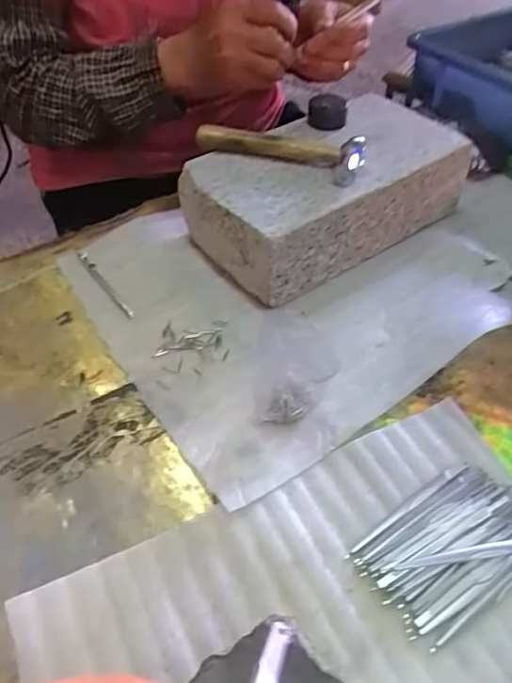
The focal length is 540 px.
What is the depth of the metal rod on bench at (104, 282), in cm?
48.3
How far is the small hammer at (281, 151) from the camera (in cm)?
47.9
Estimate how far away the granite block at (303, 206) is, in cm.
51.6
